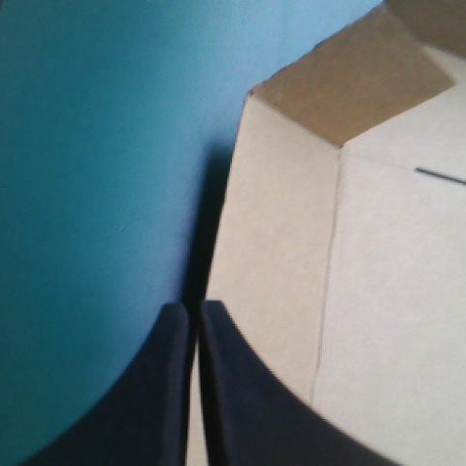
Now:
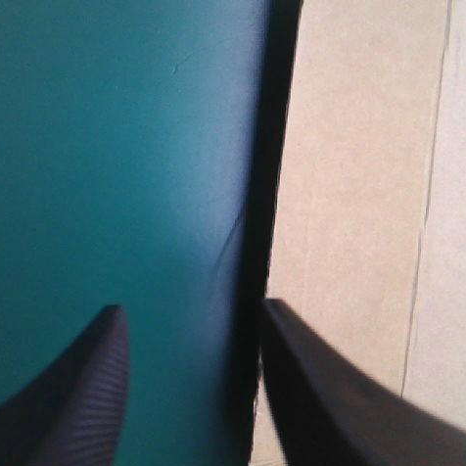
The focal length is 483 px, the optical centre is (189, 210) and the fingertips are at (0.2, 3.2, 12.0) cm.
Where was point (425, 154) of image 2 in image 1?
[316, 314]
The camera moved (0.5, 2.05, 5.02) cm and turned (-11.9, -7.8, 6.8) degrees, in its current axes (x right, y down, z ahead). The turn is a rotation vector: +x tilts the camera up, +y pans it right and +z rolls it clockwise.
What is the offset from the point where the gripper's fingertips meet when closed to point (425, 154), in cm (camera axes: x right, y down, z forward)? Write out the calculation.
In image 1: (316, 314)
Lens distortion: small
With the camera's turn undone = (316, 314) rotated by (11.9, 7.8, -6.8) degrees = (392, 195)
Parallax in y = 195 − 154 = 41 px
Pixels from centre = 195 − 210 = -15 px
Depth = (focal length × move down − pixels from centre × move ahead) ÷ parallax = (483 × 2.05 − (-15) × 5.02) ÷ 41 = (990.15 − (-75.3)) ÷ 41 = 1065.45 ÷ 41 = 26.0 cm
Right of the camera ≈ 12.6 cm
Down from the camera ≈ -3.0 cm
From the fingertips = (right, down, depth) − fingertips = (12.6, -3.0, 26.0) − (0.2, 3.2, 12.0) = (12.4, -6.2, 14.0) cm
Between the fingers? no
